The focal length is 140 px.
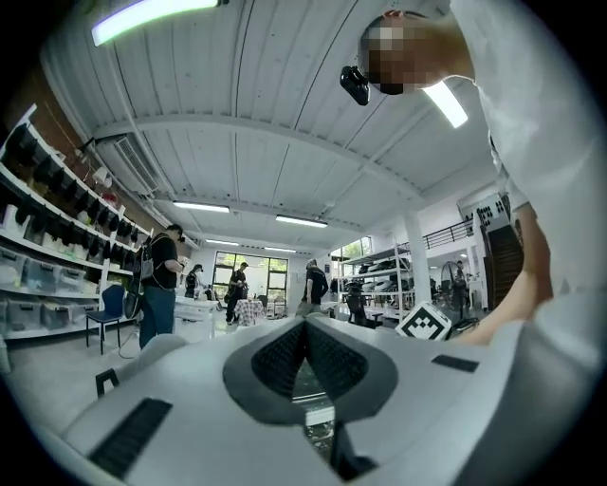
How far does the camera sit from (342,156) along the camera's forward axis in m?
1.733

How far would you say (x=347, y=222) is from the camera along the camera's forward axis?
407.6 cm

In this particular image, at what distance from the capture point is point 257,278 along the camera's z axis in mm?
5280

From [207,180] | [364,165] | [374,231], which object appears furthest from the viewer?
[374,231]

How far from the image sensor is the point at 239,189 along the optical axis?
2.758 metres

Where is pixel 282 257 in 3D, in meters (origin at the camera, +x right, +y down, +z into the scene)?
(-0.813, 0.530, 5.648)

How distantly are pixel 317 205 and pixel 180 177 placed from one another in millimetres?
3046

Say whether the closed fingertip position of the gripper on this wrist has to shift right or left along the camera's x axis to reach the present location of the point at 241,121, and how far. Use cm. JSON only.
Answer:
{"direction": "left", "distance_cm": 74.9}

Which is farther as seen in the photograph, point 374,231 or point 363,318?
point 374,231

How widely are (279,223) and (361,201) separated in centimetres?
240.7

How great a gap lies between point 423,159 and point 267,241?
4976 millimetres

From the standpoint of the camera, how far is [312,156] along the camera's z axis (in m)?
1.982

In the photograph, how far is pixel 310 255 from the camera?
5709 mm

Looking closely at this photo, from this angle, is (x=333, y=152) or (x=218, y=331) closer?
(x=333, y=152)

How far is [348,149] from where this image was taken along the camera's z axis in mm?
1808

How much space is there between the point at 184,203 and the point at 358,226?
4.568 meters

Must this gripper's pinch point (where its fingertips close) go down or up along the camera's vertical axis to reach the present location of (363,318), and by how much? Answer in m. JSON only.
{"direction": "down", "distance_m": 1.384}

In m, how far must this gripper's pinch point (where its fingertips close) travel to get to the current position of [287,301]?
5.500

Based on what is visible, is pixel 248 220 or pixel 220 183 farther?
pixel 248 220

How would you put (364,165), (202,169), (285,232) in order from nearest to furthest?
1. (364,165)
2. (202,169)
3. (285,232)

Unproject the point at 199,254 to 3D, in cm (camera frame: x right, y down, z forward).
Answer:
(-401.9, 40.7, 489.9)

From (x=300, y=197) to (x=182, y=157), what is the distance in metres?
2.401

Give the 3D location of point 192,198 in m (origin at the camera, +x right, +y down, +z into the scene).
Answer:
(-2.642, -1.093, 2.850)

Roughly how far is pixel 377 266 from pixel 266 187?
2.950m

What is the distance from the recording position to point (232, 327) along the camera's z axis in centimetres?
319.0

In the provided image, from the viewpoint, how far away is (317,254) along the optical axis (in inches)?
216.54

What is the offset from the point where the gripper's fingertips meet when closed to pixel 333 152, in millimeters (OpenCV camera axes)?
(400, -1276, 1578)
